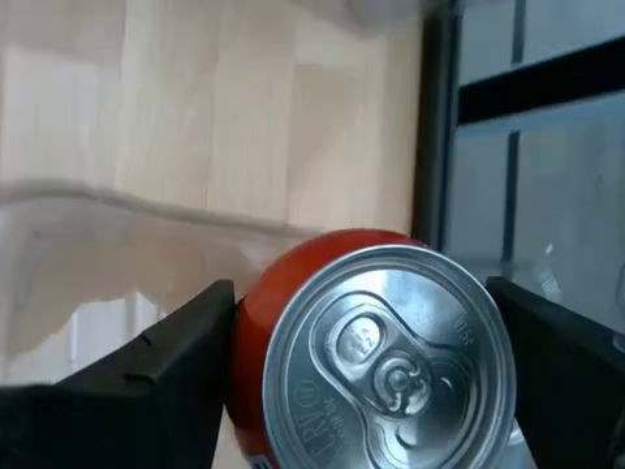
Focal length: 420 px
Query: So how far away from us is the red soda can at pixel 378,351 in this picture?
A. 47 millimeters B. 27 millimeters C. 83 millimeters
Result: C
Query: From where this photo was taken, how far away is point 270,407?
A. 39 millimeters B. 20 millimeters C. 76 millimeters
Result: C
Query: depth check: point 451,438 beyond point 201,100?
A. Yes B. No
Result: B
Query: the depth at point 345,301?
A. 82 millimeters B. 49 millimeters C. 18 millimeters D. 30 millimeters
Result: A
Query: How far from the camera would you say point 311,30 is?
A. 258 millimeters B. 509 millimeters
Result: A
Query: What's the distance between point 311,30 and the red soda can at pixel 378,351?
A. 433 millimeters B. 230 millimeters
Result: B
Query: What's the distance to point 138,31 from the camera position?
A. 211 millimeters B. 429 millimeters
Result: A
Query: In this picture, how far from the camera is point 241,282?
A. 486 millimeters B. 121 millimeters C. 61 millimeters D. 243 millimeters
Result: D
